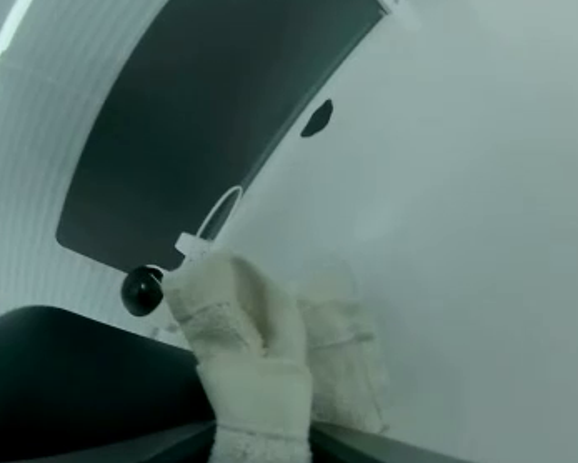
Depth reading at the white cloth near 254,422? In mm, please. Not visible? Then just say "can't see it".
65mm.
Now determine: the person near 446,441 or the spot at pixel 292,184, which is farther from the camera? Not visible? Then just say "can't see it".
can't see it
Need the closer of the spot at pixel 450,353 and the spot at pixel 252,233 to the camera.
The spot at pixel 450,353.
